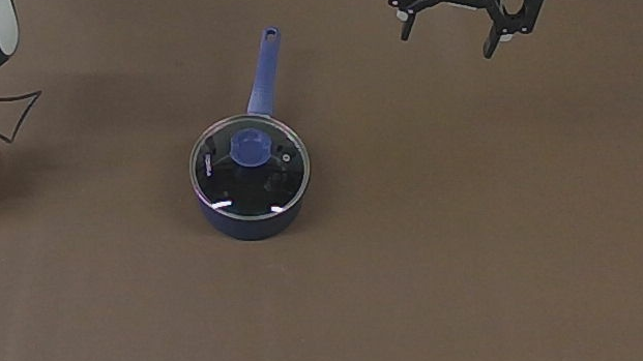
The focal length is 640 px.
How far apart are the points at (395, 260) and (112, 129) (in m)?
0.488
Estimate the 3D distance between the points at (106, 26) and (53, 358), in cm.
58.7
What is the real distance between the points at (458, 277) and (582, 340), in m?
0.172
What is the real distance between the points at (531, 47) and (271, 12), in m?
0.475
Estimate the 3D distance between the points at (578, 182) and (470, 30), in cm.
33.0
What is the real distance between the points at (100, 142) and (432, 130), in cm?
54.2
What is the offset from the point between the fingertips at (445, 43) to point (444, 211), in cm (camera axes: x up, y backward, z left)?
-23.1, -25.4, -7.8
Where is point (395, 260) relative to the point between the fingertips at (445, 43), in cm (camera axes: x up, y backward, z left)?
-29.3, -20.7, 0.9
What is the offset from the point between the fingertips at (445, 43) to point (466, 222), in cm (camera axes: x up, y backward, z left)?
-24.6, -24.0, -10.6
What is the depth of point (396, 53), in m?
1.146
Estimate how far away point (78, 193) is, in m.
0.970
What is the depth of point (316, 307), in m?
0.873
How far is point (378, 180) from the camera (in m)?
0.993
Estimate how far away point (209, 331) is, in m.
0.853
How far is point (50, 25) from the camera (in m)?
1.179
